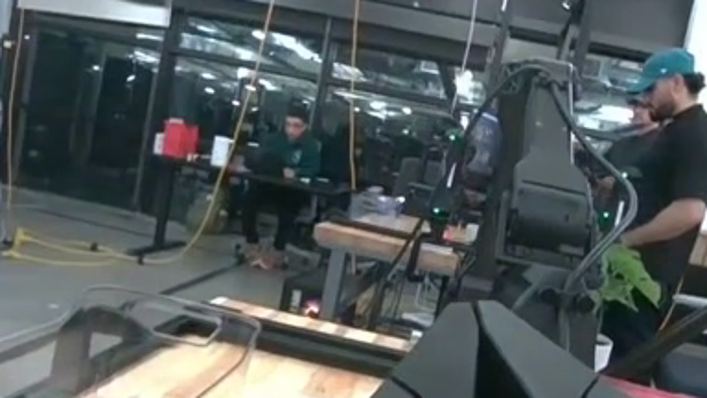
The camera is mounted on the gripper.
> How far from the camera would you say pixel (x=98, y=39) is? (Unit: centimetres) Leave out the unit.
501.9
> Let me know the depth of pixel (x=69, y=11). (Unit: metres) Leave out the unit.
5.046
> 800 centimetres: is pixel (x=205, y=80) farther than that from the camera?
No.
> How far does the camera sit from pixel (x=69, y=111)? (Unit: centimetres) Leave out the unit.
504.4
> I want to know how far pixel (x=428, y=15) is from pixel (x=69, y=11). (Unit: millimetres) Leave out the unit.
2832
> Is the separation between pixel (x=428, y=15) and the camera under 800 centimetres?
Yes.
